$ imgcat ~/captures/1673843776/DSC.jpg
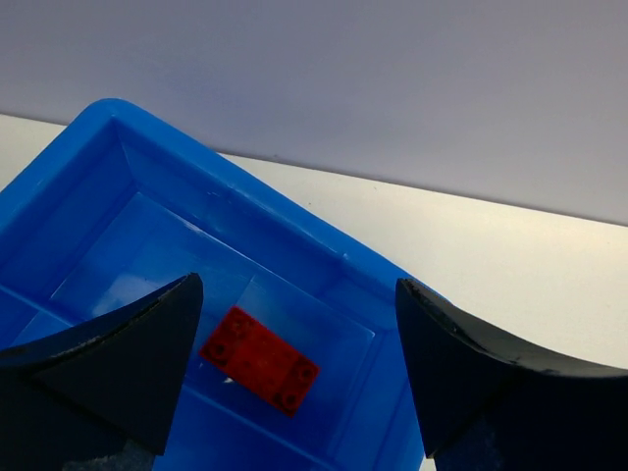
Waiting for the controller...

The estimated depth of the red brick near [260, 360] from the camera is 0.211 meters.
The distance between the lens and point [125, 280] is 0.220 meters.
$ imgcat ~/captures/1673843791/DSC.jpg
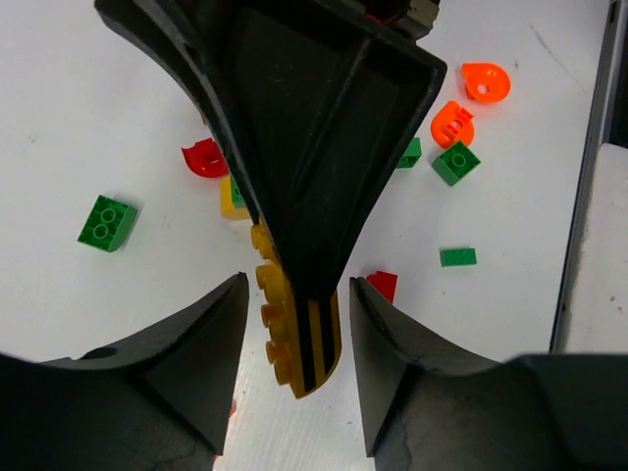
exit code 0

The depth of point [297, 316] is 0.130 meters.
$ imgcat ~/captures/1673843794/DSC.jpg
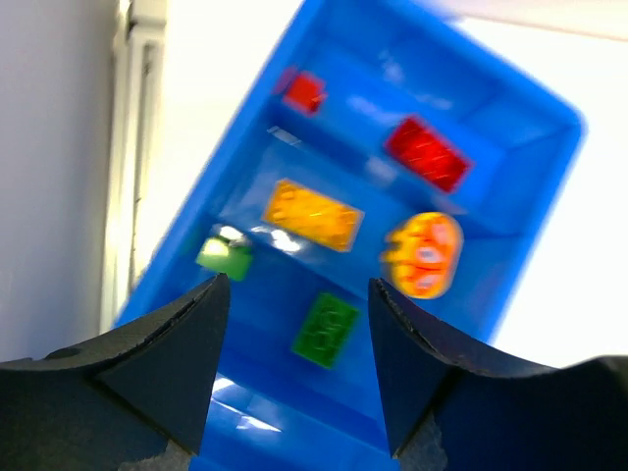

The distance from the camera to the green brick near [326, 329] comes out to 0.276 meters.
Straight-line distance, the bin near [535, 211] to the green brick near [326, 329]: 0.159 meters.
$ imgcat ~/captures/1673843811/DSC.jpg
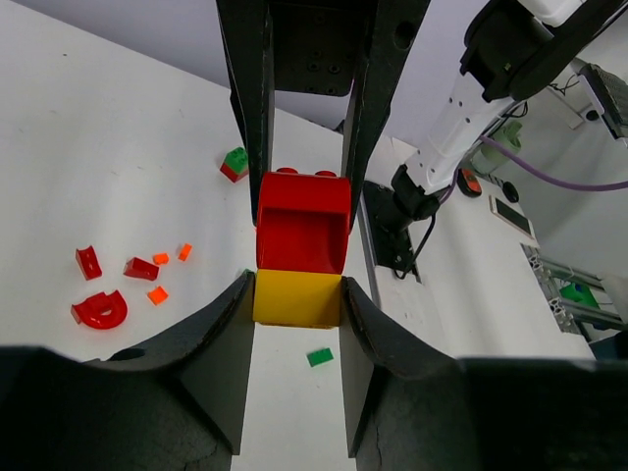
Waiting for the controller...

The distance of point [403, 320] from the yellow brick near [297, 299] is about 0.511 meters.
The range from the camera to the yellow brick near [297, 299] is 0.136 meters.
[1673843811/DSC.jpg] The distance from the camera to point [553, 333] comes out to 0.823 meters.
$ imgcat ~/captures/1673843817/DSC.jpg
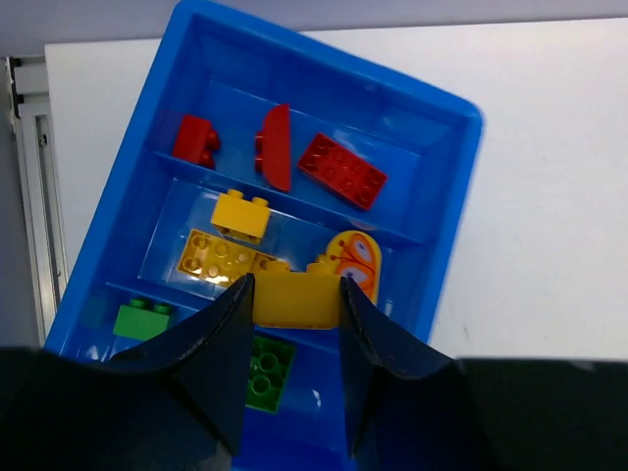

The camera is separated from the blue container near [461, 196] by 0.235 meters.
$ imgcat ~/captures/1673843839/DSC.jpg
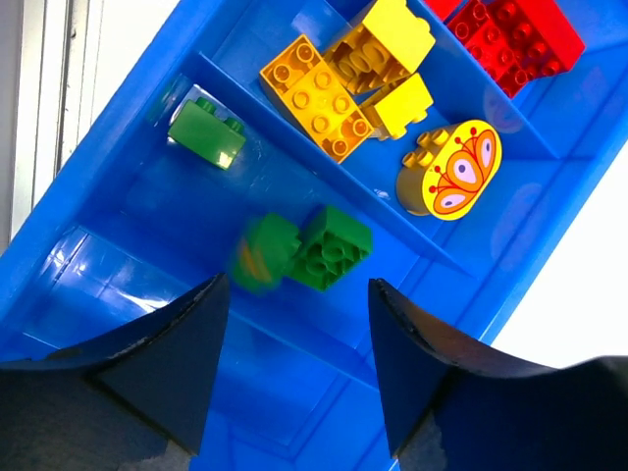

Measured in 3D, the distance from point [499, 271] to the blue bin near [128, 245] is 0.183 meters.
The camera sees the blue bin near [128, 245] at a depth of 0.163 meters.
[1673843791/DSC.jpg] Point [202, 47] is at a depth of 0.091 meters.
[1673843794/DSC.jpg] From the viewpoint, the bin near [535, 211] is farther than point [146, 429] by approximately 0.166 meters.
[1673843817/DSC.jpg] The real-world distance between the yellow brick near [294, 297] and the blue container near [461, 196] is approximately 0.149 meters.
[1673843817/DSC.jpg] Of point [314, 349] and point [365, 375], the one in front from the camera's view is point [365, 375].
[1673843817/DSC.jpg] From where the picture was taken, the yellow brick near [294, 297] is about 0.132 meters away.
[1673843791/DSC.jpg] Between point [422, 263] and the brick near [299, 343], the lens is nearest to the brick near [299, 343].
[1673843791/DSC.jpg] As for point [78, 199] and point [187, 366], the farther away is point [78, 199].
